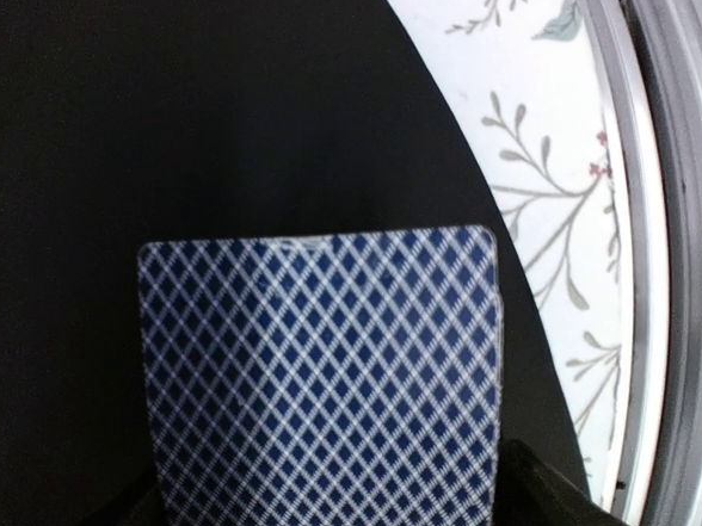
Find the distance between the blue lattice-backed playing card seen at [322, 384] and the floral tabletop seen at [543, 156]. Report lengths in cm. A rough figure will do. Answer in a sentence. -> The straight-line distance between the blue lattice-backed playing card seen at [322, 384] and the floral tabletop seen at [543, 156] is 8 cm.
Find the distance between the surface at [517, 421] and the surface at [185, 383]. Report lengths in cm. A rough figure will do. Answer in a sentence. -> The straight-line distance between the surface at [517, 421] and the surface at [185, 383] is 8 cm.
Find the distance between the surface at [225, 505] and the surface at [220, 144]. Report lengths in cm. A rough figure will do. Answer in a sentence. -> The straight-line distance between the surface at [225, 505] and the surface at [220, 144] is 8 cm.
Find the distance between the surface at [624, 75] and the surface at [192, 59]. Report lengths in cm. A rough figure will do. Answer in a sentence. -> The straight-line distance between the surface at [624, 75] and the surface at [192, 59] is 14 cm.
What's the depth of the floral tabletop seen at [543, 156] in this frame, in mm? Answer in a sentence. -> Looking through the camera, the floral tabletop seen at [543, 156] is about 98 mm away.
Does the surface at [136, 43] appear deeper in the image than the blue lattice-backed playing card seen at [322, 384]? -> yep
